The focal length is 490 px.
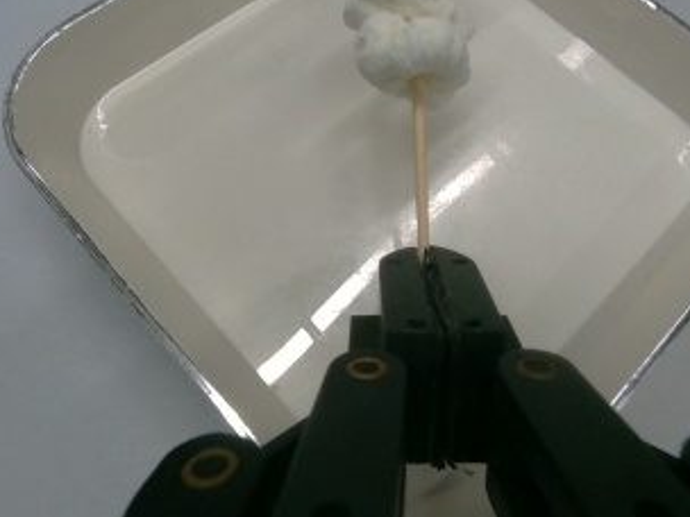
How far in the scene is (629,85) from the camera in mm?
139

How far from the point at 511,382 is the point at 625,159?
9.5 cm

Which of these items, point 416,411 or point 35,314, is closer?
point 416,411

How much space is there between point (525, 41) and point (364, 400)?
0.417ft

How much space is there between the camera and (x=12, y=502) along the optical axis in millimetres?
102

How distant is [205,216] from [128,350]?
3.6 centimetres

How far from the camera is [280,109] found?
0.442 ft

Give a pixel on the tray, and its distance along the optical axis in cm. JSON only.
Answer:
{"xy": [200, 236], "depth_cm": 12.2}

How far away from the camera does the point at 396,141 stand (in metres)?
0.132

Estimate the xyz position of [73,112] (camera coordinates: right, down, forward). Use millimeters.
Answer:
(-69, -37, 128)

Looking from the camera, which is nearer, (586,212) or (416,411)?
(416,411)

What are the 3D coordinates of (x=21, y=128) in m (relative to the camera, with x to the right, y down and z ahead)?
(-0.073, -0.029, 0.114)

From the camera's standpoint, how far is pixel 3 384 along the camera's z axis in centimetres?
11.1

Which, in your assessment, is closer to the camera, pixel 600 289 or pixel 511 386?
pixel 511 386

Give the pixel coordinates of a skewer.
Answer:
(418,168)

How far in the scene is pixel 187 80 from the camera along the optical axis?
138mm

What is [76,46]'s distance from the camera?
124 mm

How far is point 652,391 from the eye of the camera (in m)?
0.111

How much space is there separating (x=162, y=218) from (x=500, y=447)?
0.307 ft
